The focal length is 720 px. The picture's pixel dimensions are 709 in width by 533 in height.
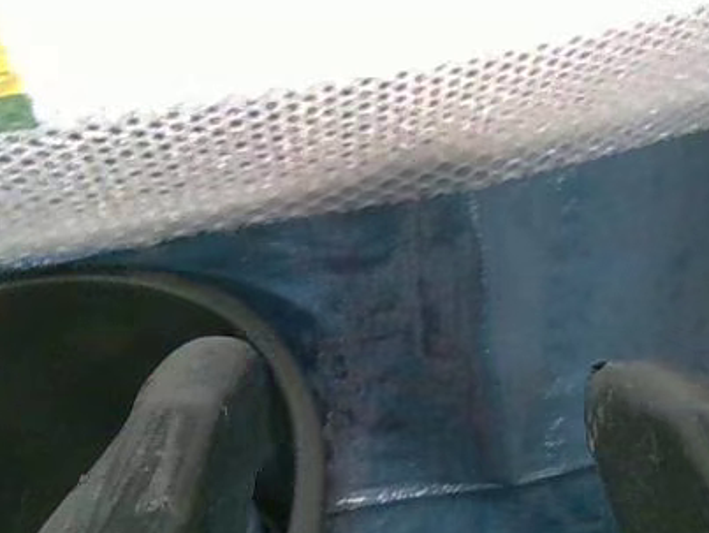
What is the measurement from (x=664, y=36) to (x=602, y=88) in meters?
0.030

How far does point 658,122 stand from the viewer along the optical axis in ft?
1.077

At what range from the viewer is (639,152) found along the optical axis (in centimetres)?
33.9

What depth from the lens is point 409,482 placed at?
473 mm

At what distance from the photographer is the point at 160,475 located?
0.215 ft

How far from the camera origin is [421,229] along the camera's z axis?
14.80 inches

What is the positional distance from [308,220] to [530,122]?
0.382 ft

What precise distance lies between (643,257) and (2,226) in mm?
317

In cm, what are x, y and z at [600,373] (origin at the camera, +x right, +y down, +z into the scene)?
(3.4, 1.5, 9.8)

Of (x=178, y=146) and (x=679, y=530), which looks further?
(x=178, y=146)

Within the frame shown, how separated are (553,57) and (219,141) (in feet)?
0.463

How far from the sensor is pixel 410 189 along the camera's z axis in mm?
352

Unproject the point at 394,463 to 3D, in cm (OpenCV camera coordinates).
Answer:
(2.6, 12.9, 46.3)

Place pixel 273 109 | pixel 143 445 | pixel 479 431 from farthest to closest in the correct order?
pixel 479 431, pixel 273 109, pixel 143 445

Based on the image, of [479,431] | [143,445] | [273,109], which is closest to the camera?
[143,445]

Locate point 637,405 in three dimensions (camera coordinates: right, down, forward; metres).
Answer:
(0.033, 0.016, 0.083)

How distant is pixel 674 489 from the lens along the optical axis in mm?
73

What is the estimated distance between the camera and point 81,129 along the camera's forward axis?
28.9cm

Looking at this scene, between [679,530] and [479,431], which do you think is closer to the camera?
[679,530]

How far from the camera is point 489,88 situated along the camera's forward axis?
30.2cm

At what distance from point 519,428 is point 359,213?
180 mm

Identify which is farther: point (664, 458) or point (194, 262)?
point (194, 262)

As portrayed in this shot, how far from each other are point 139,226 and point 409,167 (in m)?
0.129
